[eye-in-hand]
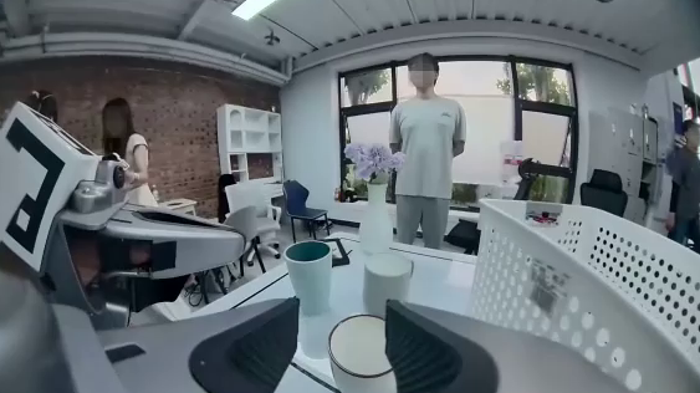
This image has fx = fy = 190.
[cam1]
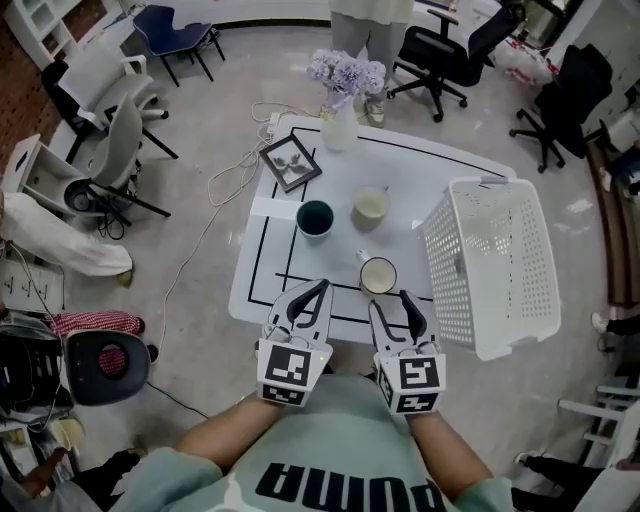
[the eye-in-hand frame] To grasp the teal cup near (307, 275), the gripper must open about 2.6 inches.
